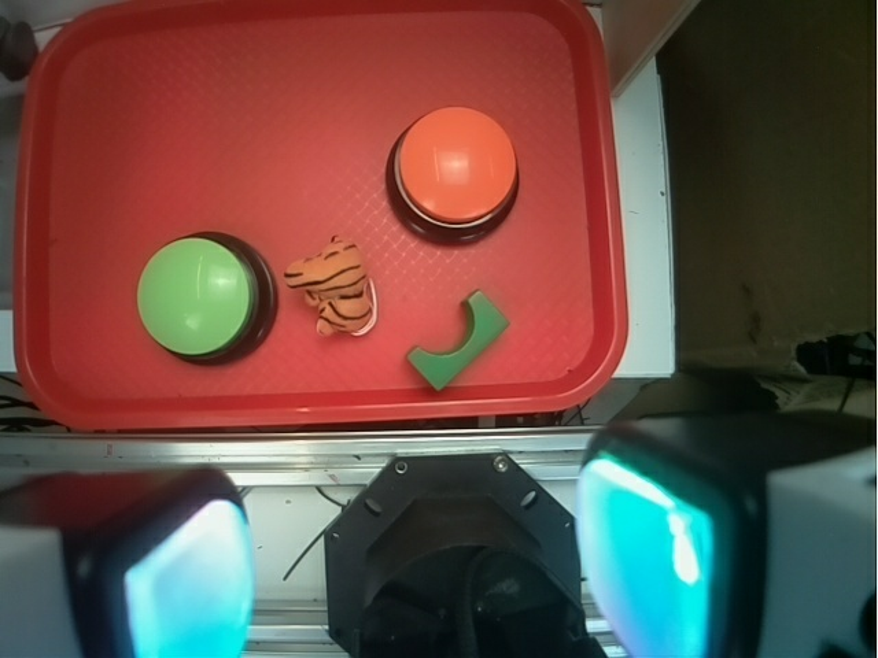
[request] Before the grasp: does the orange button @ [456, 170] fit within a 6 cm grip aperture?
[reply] nope
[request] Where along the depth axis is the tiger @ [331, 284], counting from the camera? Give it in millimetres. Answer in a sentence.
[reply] The tiger @ [331, 284] appears at a camera distance of 265 mm.
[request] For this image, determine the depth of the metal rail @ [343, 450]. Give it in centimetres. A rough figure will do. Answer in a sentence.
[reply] From the lens, the metal rail @ [343, 450] is about 29 cm away.
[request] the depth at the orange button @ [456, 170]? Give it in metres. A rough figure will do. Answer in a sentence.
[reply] Measured from the camera, the orange button @ [456, 170] is 0.27 m away.
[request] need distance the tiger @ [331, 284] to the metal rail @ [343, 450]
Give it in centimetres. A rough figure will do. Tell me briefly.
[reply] Straight-line distance, the tiger @ [331, 284] to the metal rail @ [343, 450]: 11 cm.
